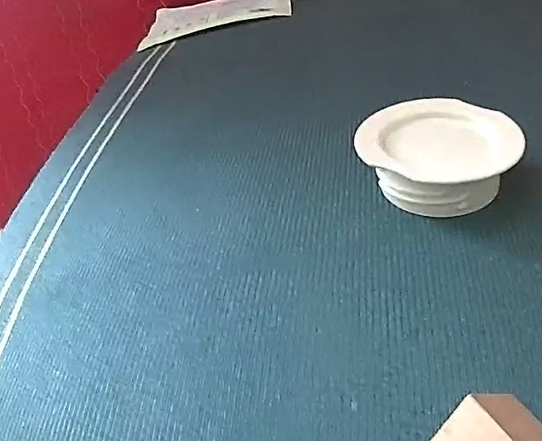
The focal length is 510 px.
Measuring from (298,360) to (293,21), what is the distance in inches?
13.63

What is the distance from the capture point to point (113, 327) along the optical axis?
0.183 metres

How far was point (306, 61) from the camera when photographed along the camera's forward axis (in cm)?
34.0

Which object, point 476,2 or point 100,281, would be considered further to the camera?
point 476,2

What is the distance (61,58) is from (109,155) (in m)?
0.371

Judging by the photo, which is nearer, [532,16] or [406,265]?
[406,265]

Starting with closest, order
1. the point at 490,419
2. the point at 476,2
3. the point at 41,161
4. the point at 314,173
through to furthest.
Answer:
1. the point at 490,419
2. the point at 314,173
3. the point at 476,2
4. the point at 41,161

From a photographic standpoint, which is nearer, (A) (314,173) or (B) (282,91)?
(A) (314,173)

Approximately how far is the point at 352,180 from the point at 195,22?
326mm

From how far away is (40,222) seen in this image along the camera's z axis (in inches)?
10.19

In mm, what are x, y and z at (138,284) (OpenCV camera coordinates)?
(-53, 24, 197)

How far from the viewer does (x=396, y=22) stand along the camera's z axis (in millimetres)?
377

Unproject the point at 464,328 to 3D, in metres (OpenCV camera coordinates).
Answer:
(0.059, 0.032, 0.144)

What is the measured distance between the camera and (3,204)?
708 mm

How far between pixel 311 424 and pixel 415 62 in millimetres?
251

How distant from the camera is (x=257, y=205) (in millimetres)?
218

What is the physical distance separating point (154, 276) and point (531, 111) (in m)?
0.202

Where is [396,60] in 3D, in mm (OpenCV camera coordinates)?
(76, -107, 314)

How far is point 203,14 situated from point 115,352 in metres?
0.399

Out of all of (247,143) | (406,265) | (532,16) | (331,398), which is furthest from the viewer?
(532,16)

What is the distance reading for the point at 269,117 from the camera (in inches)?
11.08

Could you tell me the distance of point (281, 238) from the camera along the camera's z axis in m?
0.198

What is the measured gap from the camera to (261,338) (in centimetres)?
16.1
